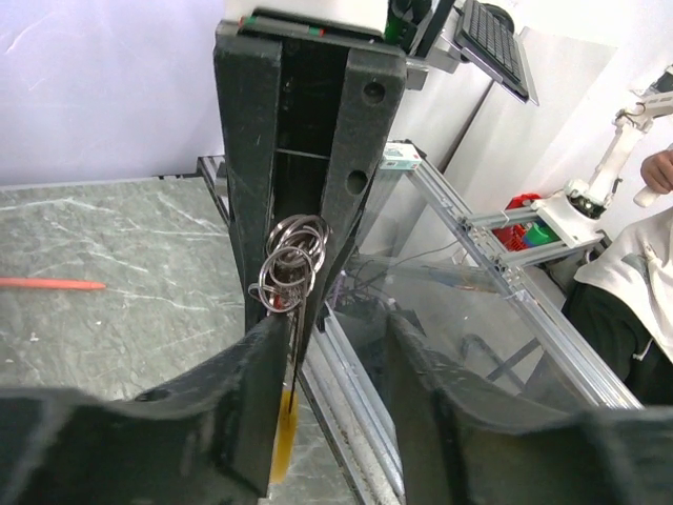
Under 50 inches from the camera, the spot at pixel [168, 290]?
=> Yes
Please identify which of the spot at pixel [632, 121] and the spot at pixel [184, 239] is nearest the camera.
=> The spot at pixel [184, 239]
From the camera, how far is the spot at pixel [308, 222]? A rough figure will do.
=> Around 6 inches
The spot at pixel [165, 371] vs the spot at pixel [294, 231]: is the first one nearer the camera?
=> No
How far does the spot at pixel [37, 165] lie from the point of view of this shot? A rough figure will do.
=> Around 25 inches
